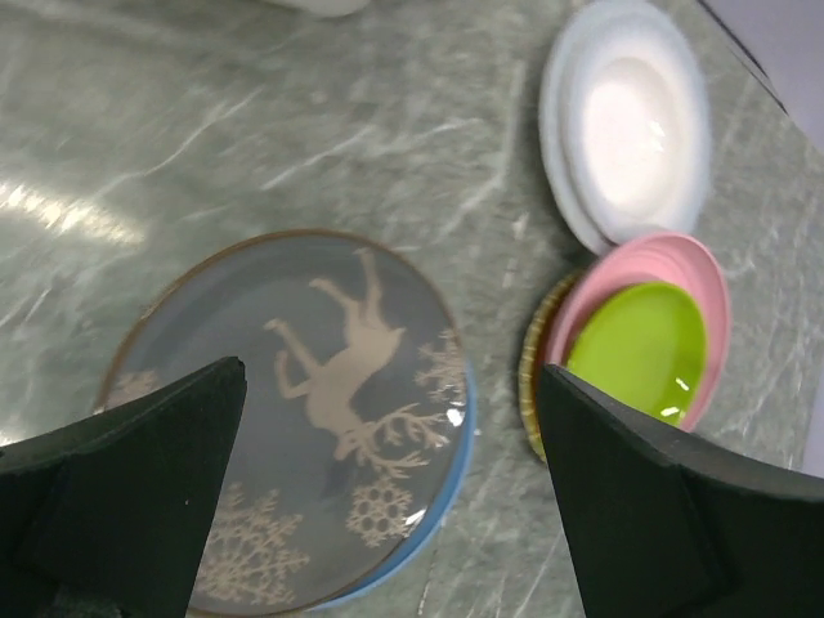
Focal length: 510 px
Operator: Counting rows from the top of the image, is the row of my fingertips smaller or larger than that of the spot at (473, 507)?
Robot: smaller
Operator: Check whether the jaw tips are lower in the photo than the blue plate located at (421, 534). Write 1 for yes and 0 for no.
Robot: 0
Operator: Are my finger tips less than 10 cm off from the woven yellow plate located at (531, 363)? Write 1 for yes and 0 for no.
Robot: 0
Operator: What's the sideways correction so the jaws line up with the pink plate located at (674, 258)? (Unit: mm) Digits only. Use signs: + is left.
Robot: -212
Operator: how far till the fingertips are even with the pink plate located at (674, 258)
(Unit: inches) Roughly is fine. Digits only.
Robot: 8
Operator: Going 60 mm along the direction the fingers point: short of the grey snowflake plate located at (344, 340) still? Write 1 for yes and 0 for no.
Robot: 1
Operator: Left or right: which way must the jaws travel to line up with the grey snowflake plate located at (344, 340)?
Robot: left
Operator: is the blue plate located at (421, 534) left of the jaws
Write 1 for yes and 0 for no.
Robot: 0
